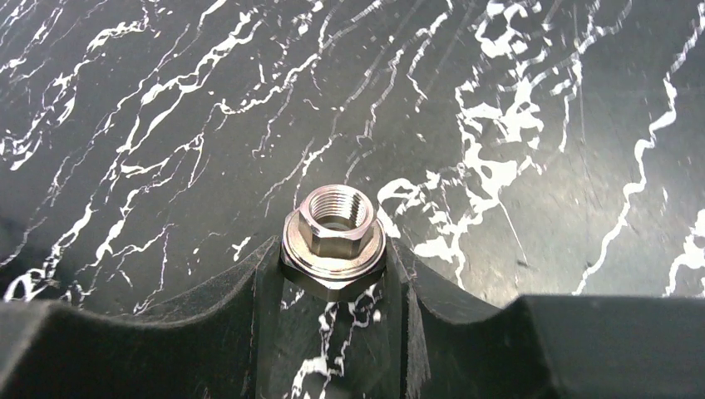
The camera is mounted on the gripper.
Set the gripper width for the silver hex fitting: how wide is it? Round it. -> Around 4 cm
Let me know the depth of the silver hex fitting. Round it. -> Around 12 cm
